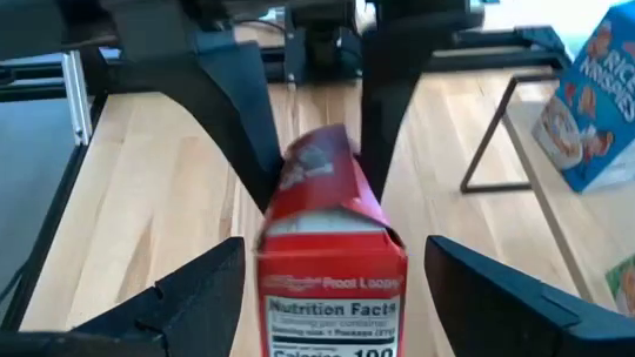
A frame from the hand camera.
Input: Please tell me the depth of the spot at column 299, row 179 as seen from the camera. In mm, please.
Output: Around 117 millimetres.
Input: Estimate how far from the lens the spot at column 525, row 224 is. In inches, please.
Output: Around 18 inches.
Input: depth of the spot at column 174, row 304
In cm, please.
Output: Around 7 centimetres.
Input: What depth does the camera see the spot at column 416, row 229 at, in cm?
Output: Around 46 centimetres.
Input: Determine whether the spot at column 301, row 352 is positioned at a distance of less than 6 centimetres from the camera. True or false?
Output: False.
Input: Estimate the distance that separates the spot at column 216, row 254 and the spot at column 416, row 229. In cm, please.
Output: Around 40 centimetres.
